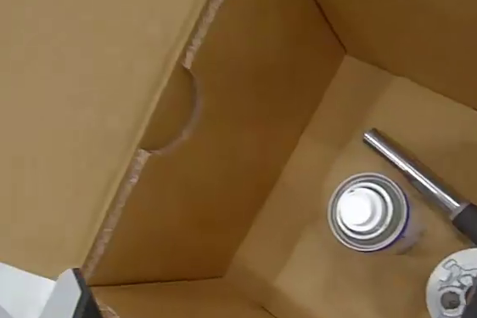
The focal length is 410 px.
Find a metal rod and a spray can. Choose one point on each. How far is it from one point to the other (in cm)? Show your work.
Metal rod: pixel (408, 169), depth ≈ 30.0 cm
Spray can: pixel (368, 212), depth ≈ 21.5 cm
Offset in the image plane ≈ 5.5 cm
Depth offset = 30.0 − 21.5 = 8.5 cm
Total distance = √(offset in the image plane² + depth offset²) = √(5.5² + 8.5²) = 10.1 cm
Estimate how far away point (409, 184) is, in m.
0.314
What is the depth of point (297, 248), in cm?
34.7
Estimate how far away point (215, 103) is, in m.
0.245
